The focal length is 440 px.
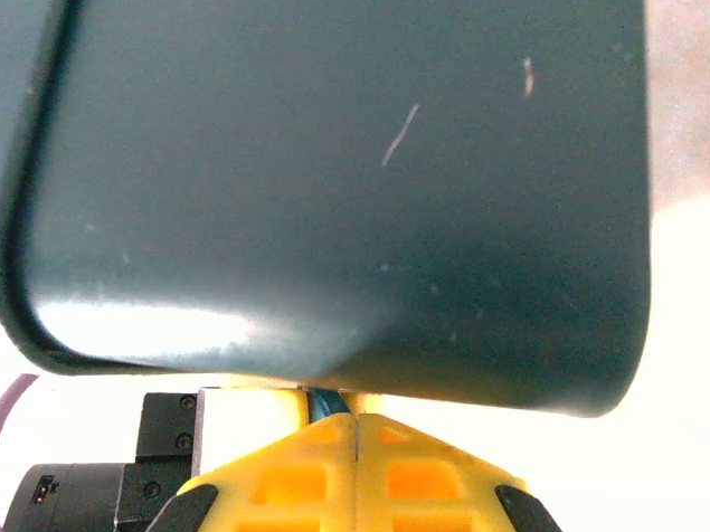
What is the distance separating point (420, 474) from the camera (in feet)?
0.234

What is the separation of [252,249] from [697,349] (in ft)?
0.388

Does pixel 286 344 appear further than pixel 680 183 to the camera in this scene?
No

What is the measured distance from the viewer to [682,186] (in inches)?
4.40

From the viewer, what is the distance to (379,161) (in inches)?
2.70

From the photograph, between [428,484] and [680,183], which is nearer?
[428,484]

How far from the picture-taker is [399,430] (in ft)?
0.265

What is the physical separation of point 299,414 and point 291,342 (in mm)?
53

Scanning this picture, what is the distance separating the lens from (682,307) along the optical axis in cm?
11.7

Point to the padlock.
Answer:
(323,404)

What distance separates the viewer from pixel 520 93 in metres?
0.071

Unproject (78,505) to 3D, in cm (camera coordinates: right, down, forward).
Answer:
(-12.6, 10.9, 19.7)

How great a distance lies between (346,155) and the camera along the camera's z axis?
0.225 ft

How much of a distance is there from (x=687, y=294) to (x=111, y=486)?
0.246m

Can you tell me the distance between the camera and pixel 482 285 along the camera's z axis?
0.066 meters

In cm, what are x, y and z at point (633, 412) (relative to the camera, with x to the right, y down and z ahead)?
(8.9, 4.7, 13.9)

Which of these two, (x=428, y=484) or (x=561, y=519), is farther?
(x=561, y=519)

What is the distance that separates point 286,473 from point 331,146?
0.174 feet
